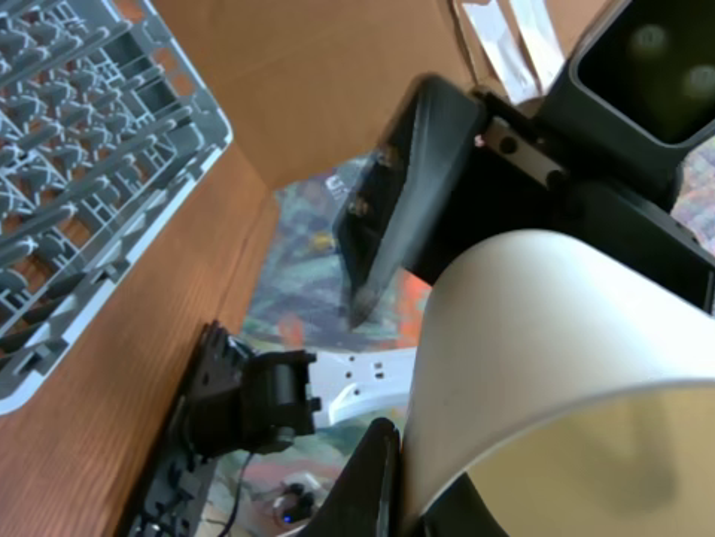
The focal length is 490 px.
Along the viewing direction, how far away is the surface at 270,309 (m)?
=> Looking through the camera, the surface at 270,309 is about 1.150 metres away.
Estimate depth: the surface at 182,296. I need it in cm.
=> The camera sees the surface at 182,296 at a depth of 61.8 centimetres.
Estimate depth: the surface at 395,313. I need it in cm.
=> The camera is separated from the surface at 395,313 by 110.6 centimetres.
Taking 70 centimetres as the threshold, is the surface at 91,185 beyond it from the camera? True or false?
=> false
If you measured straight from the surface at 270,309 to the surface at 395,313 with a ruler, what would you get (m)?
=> As the crow flies, the surface at 270,309 to the surface at 395,313 is 0.291 metres.
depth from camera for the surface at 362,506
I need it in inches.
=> Looking through the camera, the surface at 362,506 is about 2.4 inches away.
